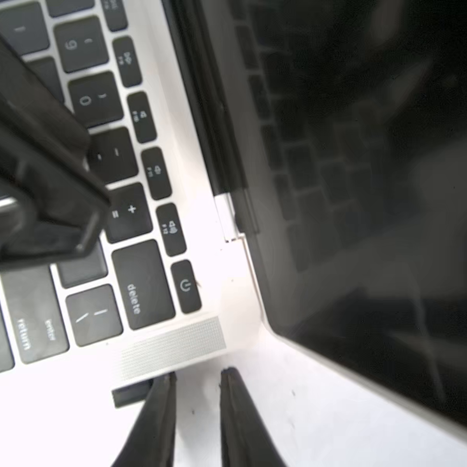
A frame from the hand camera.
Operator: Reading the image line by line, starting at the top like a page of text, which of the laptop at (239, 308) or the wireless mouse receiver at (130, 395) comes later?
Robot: the wireless mouse receiver
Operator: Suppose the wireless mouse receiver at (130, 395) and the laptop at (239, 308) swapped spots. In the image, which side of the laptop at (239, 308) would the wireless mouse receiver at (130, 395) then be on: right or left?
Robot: right
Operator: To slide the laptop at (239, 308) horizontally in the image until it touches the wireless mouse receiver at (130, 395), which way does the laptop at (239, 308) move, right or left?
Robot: left
